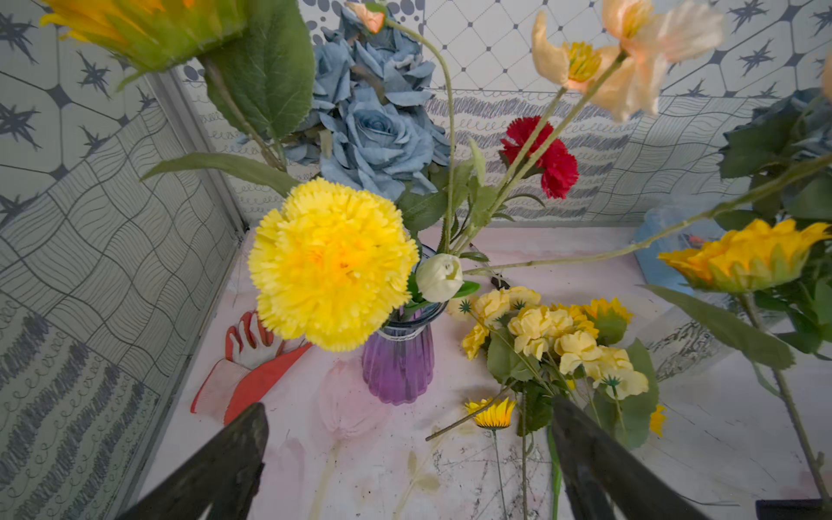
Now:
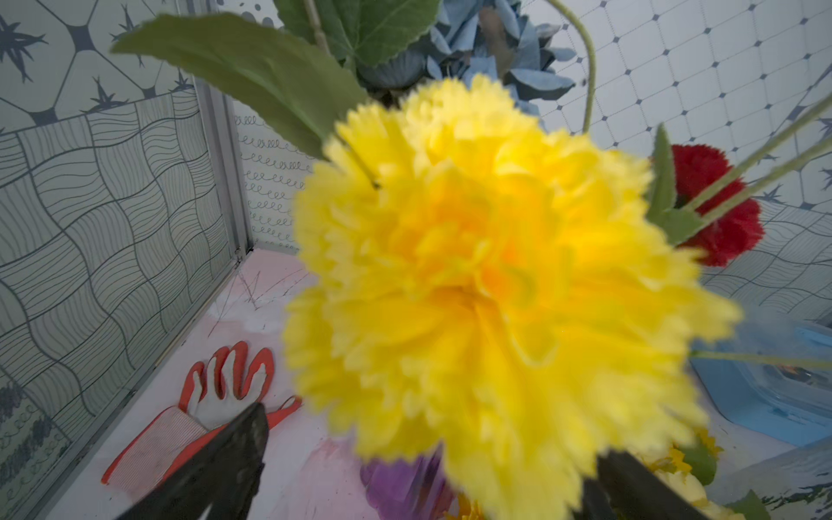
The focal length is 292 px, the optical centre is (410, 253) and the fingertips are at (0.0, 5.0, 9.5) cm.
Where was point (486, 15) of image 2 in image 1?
[355, 68]
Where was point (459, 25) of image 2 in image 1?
[336, 85]
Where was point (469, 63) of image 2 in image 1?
[355, 97]
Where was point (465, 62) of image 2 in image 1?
[351, 99]
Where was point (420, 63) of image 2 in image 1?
[316, 116]
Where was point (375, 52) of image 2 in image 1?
[281, 128]
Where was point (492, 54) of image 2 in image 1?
[371, 85]
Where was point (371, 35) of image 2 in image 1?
[277, 117]
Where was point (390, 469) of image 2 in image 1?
[380, 368]
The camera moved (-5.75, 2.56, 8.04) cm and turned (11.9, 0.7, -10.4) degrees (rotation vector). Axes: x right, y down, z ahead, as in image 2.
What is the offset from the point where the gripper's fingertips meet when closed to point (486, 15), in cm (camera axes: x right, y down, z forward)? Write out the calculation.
Match in image 1: (355, 68)
Lens distortion: small
With the camera's turn undone = (355, 68) rotated by (-11.9, -0.7, 10.4) degrees = (383, 137)
Parallax in y = 137 - 15 = 122 px
Pixels from centre = 137 - 253 = -116 px
Depth = (focal length · move down - pixels from centre · move ahead) / parallax = (292 · 2.56 - (-116) · 8.04) / 122 = (747.52 - (-932.64)) / 122 = 1680.16 / 122 = 13.8 cm
Right of the camera ≈ 3.6 cm
Down from the camera ≈ -10.5 cm
Offset = (right, down, depth) - fingertips = (3.6, -10.5, 13.8) - (0.0, 5.0, 9.5) = (3.6, -15.5, 4.3) cm
Between the fingers? no
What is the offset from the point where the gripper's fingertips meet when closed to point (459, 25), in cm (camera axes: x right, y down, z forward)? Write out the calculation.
Match in image 1: (336, 85)
Lens distortion: small
With the camera's turn undone = (336, 85) rotated by (-11.9, -0.7, 10.4) degrees = (363, 148)
Parallax in y = 148 - 25 = 123 px
Pixels from centre = 148 - 253 = -105 px
Depth = (focal length · move down - pixels from centre · move ahead) / parallax = (292 · 2.56 - (-105) · 8.04) / 123 = (747.52 - (-844.2)) / 123 = 1591.72 / 123 = 12.9 cm
Right of the camera ≈ 2.2 cm
Down from the camera ≈ -9.4 cm
Offset = (right, down, depth) - fingertips = (2.2, -9.4, 12.9) - (0.0, 5.0, 9.5) = (2.2, -14.4, 3.4) cm
Between the fingers? no
